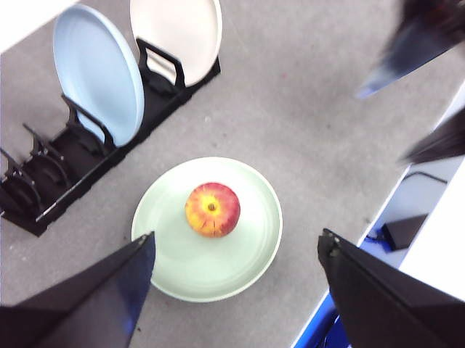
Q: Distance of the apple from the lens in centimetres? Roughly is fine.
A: The apple appears at a camera distance of 41 cm.
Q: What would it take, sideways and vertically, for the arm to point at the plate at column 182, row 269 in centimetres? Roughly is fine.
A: For a straight-on approach to the plate, shift the end effector 7 cm to the left and 20 cm down.
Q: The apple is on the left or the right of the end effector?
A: Relative to the end effector, the apple falls on the left.
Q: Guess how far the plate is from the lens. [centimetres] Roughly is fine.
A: The depth of the plate is 43 cm.
